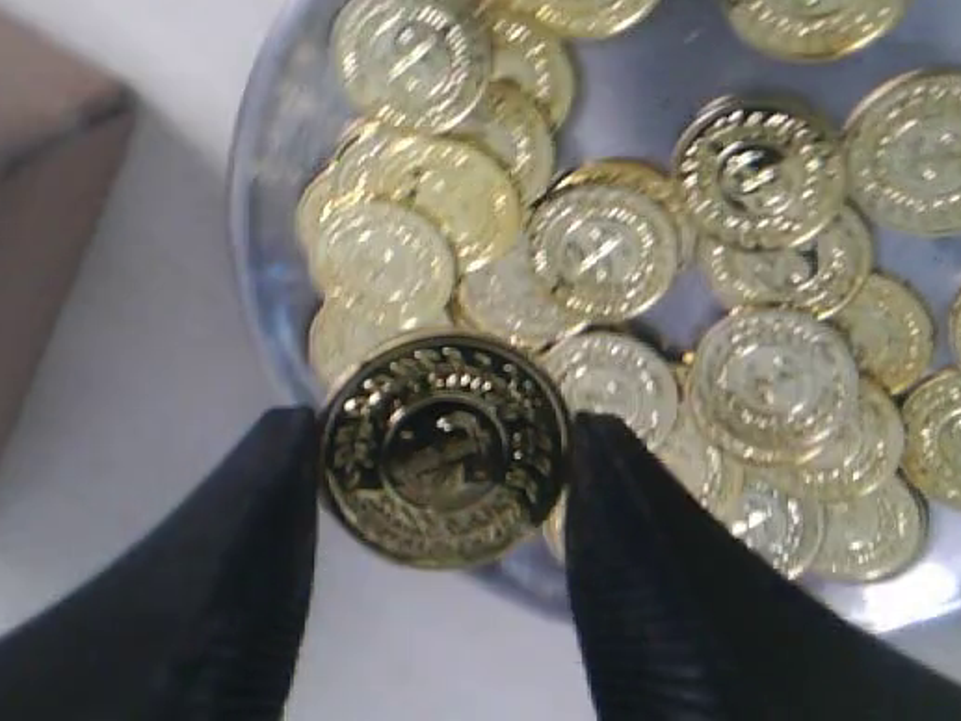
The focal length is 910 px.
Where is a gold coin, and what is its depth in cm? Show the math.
Pixel: (939, 145)
Endpoints: (940, 71), (940, 235)
Span in pixels = 235 − 71 = 164 px
Physical span ≈ 3.4 cm
Depth = focal length × physical span ÷ span in pixels = 910 × 3.4 ÷ 164 = 18.9 cm
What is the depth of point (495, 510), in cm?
12.2
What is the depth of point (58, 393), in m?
0.27
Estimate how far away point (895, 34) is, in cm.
17.5
